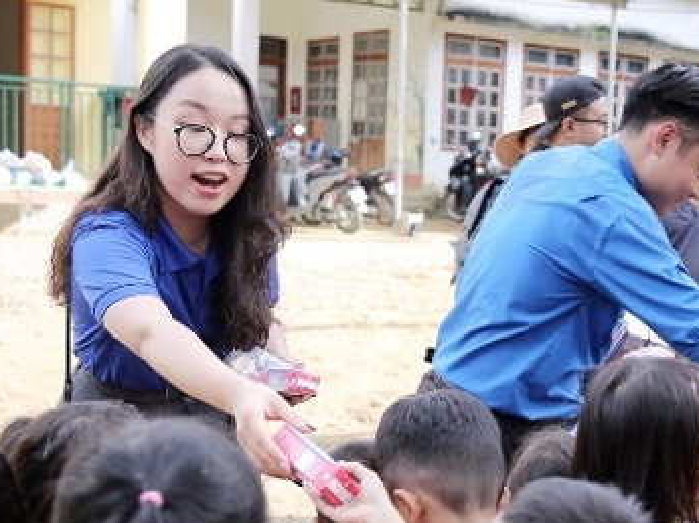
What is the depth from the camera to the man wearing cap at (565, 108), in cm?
518.0
